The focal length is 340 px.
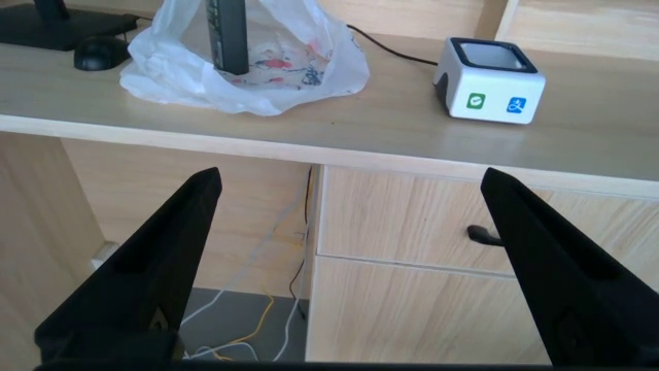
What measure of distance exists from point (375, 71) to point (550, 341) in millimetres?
471

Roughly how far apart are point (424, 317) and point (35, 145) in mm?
980

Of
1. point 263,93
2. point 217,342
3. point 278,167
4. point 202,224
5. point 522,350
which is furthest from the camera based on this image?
point 217,342

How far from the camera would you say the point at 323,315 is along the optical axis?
1.607 ft

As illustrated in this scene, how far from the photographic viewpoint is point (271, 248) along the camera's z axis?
3.595ft

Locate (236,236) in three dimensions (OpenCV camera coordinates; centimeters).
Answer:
(-28.4, 12.5, 107.7)

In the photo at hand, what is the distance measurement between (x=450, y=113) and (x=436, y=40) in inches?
15.34

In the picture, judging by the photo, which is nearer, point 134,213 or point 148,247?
point 148,247

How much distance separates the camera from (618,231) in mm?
358

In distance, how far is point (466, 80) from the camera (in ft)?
1.190

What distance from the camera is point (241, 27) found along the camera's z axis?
421 millimetres

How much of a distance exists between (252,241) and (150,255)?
1028 millimetres

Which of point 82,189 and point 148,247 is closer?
point 148,247

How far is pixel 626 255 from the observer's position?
381mm

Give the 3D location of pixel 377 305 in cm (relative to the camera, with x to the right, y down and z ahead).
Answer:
(7.2, 15.0, 46.5)

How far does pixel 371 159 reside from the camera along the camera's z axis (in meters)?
0.319

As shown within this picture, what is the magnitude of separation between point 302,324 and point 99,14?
1003mm

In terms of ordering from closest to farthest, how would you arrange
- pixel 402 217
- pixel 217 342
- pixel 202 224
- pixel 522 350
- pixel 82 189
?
pixel 202 224
pixel 402 217
pixel 522 350
pixel 82 189
pixel 217 342

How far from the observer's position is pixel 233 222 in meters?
1.040

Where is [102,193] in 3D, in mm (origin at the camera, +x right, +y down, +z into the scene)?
(-675, -14, 1017)

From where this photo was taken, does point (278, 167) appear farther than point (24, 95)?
Yes

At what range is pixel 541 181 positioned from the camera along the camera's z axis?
1.047 feet

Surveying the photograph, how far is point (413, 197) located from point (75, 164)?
100.8 centimetres
